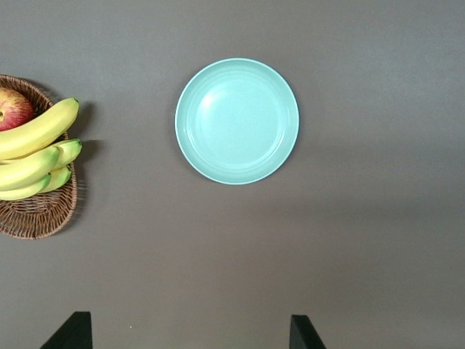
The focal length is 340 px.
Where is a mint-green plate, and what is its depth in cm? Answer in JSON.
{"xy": [238, 113], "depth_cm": 55.9}
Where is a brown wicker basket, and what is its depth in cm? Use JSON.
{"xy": [38, 216], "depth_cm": 61.9}
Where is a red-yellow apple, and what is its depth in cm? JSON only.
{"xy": [3, 109], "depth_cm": 50.4}
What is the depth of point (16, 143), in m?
0.502
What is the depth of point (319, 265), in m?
0.637
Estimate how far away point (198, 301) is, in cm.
67.0
